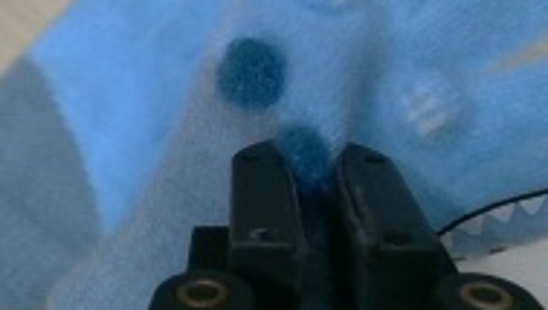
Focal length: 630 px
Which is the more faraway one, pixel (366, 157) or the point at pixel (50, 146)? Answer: the point at pixel (50, 146)
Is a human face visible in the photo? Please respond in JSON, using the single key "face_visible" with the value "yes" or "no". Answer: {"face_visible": "no"}
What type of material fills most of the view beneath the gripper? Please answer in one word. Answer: Fabric
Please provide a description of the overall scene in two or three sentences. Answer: Two black gripper jaws extend from the bottom of the view over a soft, blue and grey fabric item. The item has dark teal round spots, paler round patches and, towards the right, a dark curved line with a white zigzag edge resembling teeth. The image is somewhat blurred.
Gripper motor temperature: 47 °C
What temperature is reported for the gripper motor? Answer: The reported gripper motor temperature is 47 °C.
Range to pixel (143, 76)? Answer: ~196 mm
